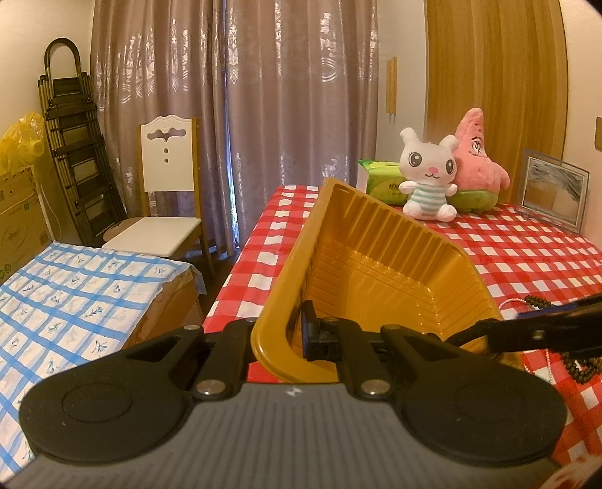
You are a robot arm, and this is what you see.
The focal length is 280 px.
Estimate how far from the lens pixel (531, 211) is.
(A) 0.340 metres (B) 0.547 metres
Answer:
B
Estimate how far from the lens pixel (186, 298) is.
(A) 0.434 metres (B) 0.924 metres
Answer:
B
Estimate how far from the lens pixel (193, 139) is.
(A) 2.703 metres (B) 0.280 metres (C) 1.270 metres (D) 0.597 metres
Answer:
C
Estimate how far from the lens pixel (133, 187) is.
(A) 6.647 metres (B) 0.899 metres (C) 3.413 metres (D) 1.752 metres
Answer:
D
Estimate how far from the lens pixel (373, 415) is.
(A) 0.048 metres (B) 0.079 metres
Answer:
A
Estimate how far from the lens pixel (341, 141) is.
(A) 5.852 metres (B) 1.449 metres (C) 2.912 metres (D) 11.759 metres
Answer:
B
